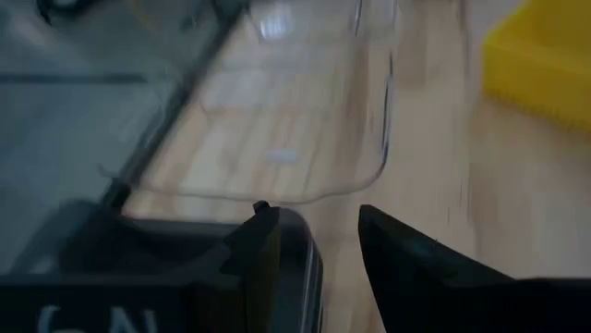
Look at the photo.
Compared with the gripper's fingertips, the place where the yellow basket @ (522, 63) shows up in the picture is higher.
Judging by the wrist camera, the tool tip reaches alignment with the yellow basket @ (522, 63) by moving up.
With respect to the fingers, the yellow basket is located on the right.
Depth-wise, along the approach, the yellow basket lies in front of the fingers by 0.206 m.
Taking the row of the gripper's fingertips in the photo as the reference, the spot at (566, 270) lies below it.
